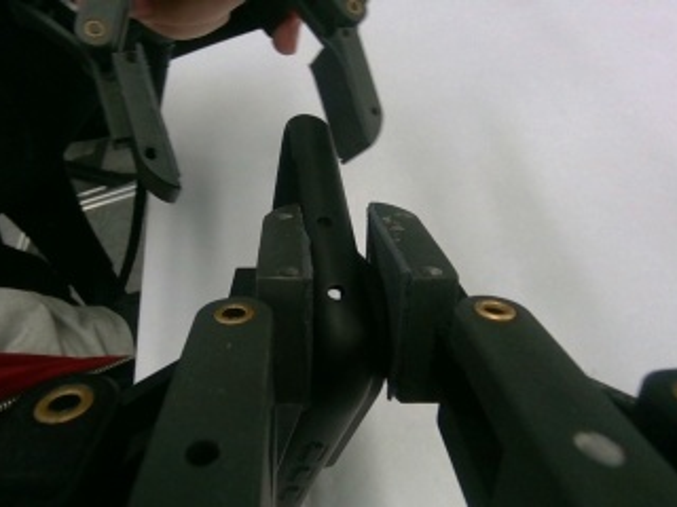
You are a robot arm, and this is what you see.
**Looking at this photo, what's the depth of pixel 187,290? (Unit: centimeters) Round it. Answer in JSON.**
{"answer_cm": 30}

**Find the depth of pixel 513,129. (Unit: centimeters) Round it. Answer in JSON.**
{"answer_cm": 33}

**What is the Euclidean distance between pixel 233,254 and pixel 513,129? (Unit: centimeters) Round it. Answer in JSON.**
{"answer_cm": 21}

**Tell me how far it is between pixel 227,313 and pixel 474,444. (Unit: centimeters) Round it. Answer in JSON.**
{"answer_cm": 4}

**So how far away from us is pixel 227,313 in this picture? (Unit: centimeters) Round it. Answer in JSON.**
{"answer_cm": 7}

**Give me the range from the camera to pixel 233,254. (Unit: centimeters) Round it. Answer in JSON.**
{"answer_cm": 31}

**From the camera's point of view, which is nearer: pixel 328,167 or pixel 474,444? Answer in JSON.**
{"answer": "pixel 474,444"}

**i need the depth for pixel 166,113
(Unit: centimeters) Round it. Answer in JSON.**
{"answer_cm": 42}

